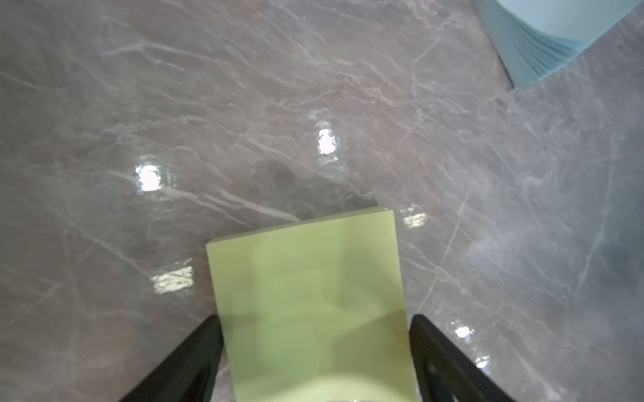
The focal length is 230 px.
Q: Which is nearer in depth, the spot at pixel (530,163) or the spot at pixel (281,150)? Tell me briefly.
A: Going with the spot at pixel (281,150).
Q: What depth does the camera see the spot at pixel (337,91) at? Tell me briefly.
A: Close to 10.2cm.
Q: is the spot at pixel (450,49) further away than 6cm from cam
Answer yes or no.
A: Yes
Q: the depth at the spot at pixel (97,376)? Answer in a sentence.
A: I'd say 9.4cm.
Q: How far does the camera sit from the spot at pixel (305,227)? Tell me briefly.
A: 9.3cm, roughly.
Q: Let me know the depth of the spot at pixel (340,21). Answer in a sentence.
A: It's 10.0cm away.
